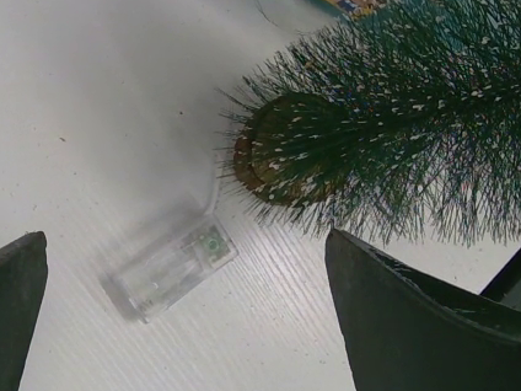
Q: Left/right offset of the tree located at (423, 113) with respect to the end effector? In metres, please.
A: 0.100 right
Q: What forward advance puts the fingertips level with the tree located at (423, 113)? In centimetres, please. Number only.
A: 6.9
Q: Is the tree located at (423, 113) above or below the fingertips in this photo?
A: above
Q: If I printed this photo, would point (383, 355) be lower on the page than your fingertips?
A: yes
